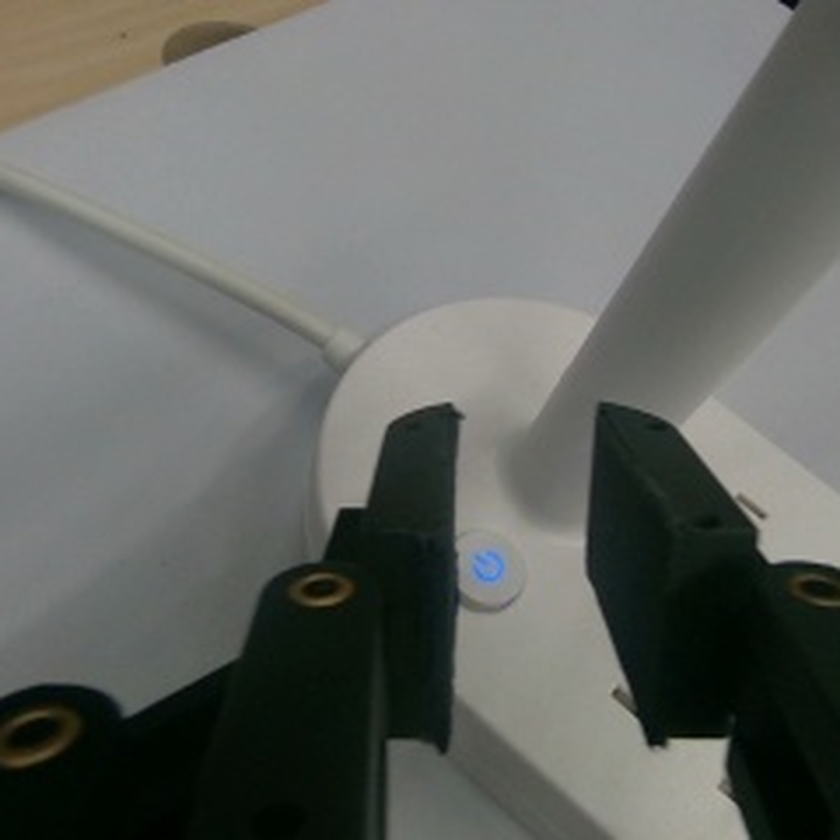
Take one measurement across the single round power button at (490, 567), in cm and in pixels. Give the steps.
Physical span: about 1.5 cm
Opposite edges: (488, 532), (493, 609)
Span in the image = sqrt((493 - 488)^2 + (609 - 532)^2) = 77 px
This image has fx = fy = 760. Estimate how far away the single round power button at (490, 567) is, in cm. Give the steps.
Depth = focal length * physical span / span in the image = 760 * 1.5 / 77 = 14.8 cm
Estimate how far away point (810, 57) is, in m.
0.08
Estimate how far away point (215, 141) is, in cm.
23.2
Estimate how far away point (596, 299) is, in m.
0.24
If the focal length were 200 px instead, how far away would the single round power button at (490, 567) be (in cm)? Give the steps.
Depth = focal length * physical span / span in the image = 200 * 1.5 / 77 = 3.9 cm
